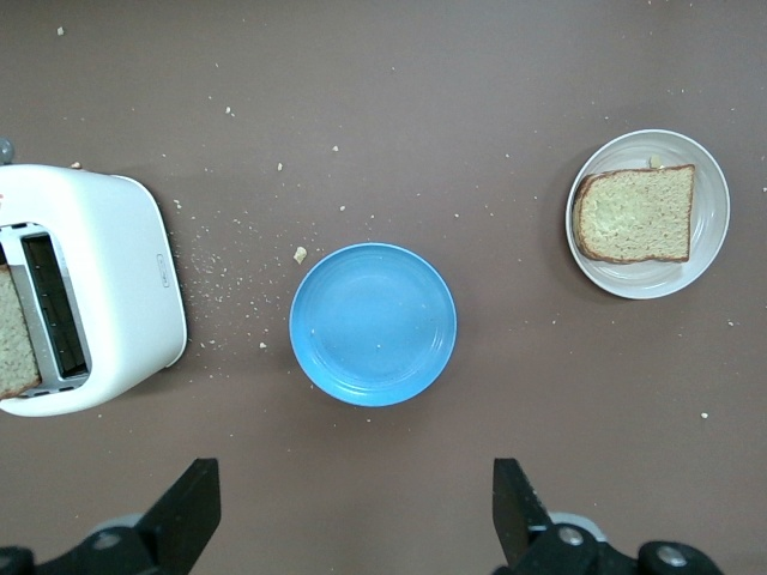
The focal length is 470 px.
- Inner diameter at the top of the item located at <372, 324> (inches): 7.3 inches
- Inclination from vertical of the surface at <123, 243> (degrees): 0 degrees
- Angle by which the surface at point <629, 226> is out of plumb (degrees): 89 degrees
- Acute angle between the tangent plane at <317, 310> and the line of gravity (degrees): 76 degrees
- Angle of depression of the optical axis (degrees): 83 degrees
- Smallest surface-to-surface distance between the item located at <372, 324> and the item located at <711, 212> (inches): 6.1 inches
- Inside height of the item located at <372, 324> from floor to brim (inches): 0.6 inches
